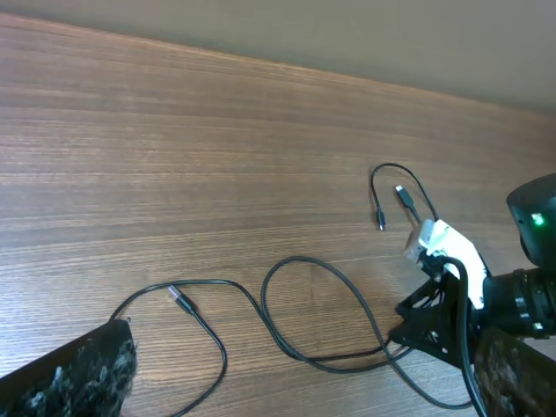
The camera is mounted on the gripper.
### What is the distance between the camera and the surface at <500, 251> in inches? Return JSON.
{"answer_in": 20}

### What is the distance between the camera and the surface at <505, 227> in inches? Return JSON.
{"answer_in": 21}

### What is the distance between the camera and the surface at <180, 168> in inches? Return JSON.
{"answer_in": 16}

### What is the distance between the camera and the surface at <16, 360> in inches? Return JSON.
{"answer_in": 12}

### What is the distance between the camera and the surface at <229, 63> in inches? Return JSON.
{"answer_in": 19}

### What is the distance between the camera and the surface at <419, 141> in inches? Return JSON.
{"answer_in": 21}

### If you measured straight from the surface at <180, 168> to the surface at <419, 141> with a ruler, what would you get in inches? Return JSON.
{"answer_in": 13}

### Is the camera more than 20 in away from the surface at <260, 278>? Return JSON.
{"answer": false}

